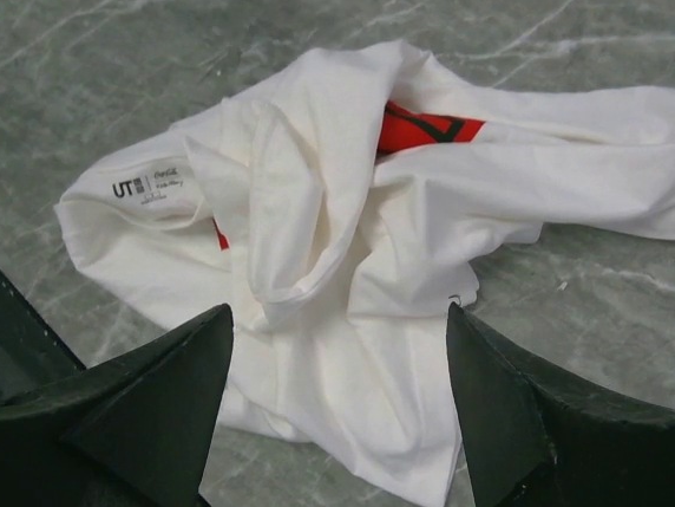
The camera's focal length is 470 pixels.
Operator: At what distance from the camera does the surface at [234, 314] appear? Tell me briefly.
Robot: Roughly 32.9 centimeters from the viewpoint.
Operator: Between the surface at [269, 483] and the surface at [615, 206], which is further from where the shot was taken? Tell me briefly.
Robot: The surface at [269, 483] is further away.
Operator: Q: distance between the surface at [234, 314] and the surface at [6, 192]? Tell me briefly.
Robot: Roughly 26.9 centimeters in a straight line.
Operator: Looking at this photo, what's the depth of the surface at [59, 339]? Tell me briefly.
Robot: 38.5 centimeters, roughly.
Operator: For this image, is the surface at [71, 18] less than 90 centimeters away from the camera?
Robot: yes
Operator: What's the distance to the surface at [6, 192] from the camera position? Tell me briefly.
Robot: Roughly 42.9 centimeters.
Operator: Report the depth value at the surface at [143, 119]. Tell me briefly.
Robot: It's about 41.4 centimeters away.
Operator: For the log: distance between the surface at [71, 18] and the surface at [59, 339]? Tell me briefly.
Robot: Somewhere around 30.9 centimeters.
